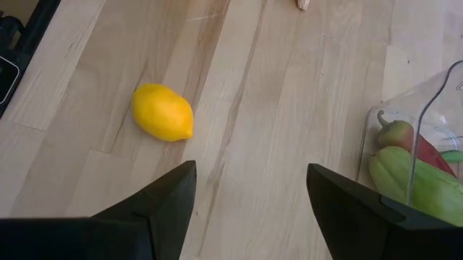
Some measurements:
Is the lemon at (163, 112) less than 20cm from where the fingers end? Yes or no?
Yes
